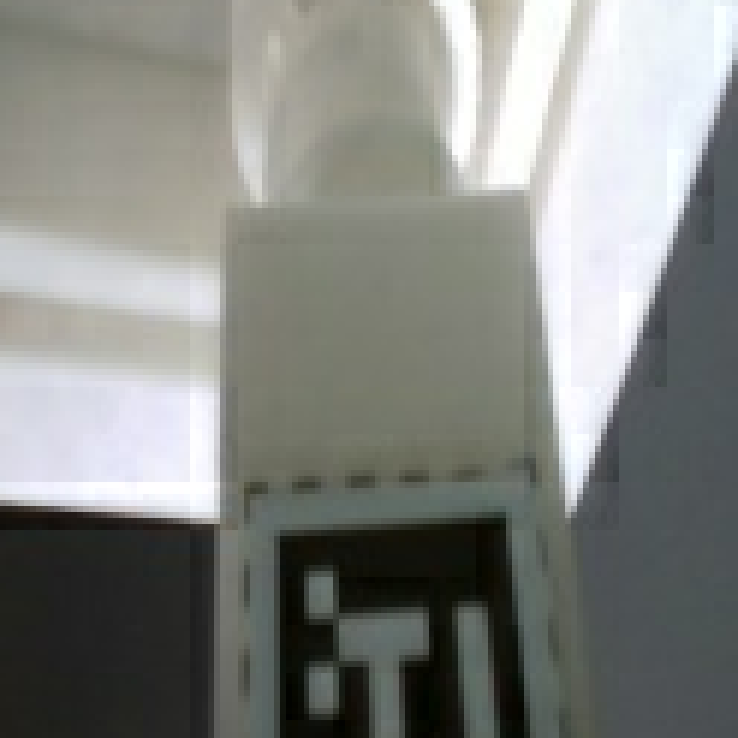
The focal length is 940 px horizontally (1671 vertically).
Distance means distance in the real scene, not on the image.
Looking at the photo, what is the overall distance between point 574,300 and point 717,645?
0.389ft

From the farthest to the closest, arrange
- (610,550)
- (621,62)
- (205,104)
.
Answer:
(610,550)
(205,104)
(621,62)

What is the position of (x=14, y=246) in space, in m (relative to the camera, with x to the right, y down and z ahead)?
(-0.049, -0.009, 0.130)

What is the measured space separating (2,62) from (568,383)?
0.302ft

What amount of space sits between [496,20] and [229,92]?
0.043m

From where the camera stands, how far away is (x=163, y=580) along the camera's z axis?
207 mm

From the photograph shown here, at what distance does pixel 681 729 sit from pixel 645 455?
0.070 metres

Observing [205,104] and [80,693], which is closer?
[205,104]

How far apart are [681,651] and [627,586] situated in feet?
0.082

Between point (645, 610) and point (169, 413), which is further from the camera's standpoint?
point (645, 610)

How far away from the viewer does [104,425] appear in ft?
0.475

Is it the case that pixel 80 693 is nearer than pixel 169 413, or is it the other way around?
pixel 169 413

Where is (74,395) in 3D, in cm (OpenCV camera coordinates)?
(-4.5, 0.2, 14.2)

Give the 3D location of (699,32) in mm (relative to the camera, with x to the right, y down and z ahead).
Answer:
(43, -24, 125)

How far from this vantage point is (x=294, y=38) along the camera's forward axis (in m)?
0.099

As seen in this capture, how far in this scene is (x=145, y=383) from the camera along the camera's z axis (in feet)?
0.470

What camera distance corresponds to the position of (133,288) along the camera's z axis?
0.441 feet

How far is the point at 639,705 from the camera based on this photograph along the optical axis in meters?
0.247

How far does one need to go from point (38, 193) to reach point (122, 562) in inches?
3.13

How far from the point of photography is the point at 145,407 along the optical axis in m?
0.144

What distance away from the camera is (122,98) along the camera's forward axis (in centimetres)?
14.4

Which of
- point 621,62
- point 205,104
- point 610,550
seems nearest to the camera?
point 621,62

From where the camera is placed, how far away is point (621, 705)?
0.806 ft
